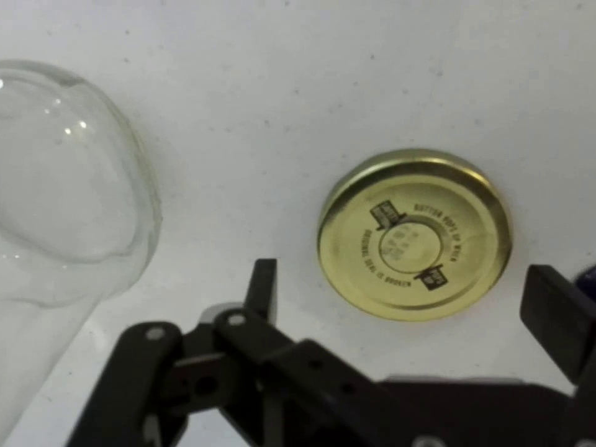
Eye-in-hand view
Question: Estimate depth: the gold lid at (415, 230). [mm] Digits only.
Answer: 154

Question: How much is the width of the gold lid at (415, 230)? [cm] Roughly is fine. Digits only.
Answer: 6

